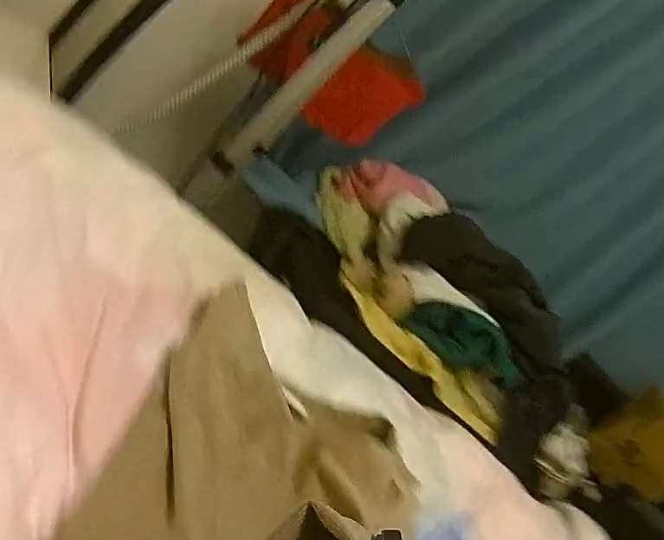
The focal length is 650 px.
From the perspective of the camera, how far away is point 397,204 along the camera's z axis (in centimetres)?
139.1

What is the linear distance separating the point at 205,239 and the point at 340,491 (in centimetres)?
30.3

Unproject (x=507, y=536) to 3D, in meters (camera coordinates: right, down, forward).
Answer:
(0.200, 0.298, 0.669)

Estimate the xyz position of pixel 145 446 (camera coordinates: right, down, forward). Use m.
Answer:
(-0.125, 0.114, 0.407)

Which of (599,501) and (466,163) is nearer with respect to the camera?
(599,501)

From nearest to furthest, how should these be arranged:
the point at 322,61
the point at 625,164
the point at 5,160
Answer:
the point at 5,160
the point at 322,61
the point at 625,164

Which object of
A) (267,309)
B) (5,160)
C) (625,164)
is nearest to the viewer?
(5,160)

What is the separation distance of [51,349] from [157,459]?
106 mm

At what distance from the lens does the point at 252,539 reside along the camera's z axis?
40.6 centimetres

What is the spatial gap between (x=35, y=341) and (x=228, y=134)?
2.676ft

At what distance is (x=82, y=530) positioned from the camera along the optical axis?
33.0 centimetres

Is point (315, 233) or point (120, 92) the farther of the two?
point (120, 92)

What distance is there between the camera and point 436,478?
64.6 cm

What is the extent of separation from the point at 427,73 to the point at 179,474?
133.7cm

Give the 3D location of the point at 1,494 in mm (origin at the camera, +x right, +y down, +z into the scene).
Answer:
(-186, 115, 309)

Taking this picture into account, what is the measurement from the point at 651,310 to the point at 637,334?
3.22 inches

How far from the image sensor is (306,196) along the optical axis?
56.72 inches

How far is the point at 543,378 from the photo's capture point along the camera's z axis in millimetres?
1357

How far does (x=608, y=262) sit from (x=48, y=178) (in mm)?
1485

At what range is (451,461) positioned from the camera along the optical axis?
0.690 m

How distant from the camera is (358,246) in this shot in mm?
1400

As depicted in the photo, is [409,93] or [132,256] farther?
[409,93]

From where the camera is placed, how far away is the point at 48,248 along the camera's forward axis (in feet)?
1.560
